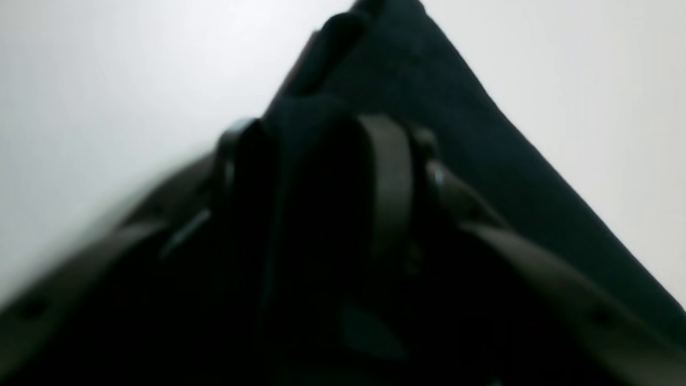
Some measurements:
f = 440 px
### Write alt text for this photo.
A blurry close-up of dark, folded fabric on a pale surface.

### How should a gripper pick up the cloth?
Pinch a raised fold and lift gently.

### What depth does the camera see the point at (435,86) at? Answer in millimeters. Leave out the unit.
150

### Which is further off, the surface at (114,39) or the surface at (507,171)?
surface at (507,171)

### Is the surface at (398,36) or is the surface at (150,87) the farther one from the camera?
surface at (398,36)

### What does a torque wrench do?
It tightens a bolt or nut to a set torque.

### What's the depth to the surface at (5,201)? Answer in millimeters. Leave out the unit.
103

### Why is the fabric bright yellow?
It isn't; it's very dark, nearly black.

